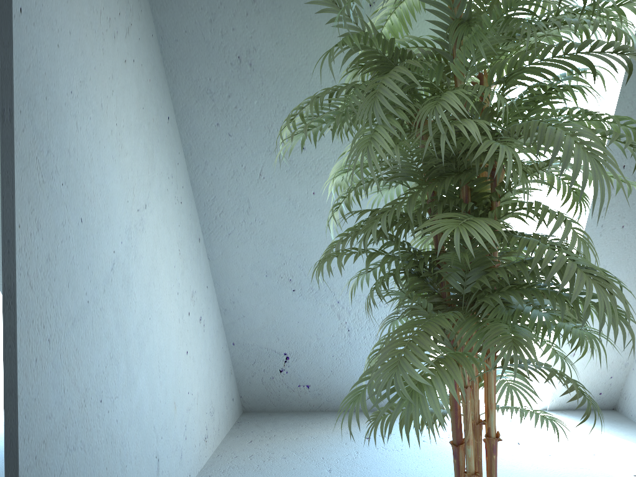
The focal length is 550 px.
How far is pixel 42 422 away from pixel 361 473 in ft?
5.00

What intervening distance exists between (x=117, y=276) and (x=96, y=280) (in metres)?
0.13

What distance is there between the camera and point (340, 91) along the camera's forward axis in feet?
5.07

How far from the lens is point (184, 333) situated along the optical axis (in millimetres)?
2335

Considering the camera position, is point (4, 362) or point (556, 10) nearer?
point (4, 362)

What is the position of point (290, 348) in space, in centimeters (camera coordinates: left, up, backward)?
(15, -61, -307)

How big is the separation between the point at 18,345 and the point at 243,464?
5.26ft

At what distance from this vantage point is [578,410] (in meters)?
3.24

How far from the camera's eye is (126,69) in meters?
1.82

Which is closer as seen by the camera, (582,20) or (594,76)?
(594,76)

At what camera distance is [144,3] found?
1993 millimetres

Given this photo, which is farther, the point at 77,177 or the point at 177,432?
the point at 177,432

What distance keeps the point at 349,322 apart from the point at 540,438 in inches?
44.1

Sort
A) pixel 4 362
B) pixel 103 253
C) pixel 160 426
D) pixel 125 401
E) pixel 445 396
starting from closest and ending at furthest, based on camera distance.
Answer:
pixel 445 396
pixel 4 362
pixel 103 253
pixel 125 401
pixel 160 426

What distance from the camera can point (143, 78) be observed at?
1959 millimetres

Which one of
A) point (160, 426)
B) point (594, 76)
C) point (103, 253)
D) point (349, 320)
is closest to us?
point (594, 76)

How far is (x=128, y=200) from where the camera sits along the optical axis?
180 cm

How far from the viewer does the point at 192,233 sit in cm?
249

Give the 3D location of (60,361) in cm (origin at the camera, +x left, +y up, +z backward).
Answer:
(64, -31, -137)

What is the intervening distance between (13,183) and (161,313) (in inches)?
37.7

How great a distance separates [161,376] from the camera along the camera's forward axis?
205 cm

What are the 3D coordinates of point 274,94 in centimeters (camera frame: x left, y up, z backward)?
(17, 58, -222)

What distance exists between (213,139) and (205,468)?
58.5 inches
